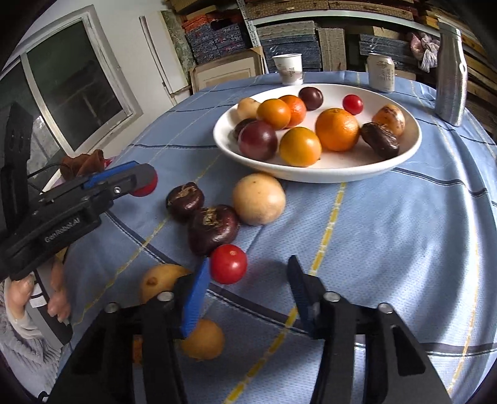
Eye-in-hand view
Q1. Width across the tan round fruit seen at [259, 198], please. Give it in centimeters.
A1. 4.0 centimeters.

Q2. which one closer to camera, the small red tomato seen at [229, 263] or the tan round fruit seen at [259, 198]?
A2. The small red tomato.

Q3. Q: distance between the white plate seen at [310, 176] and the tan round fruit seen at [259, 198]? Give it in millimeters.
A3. 41 millimeters.

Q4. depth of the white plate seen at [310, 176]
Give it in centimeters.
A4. 13.4 centimeters.

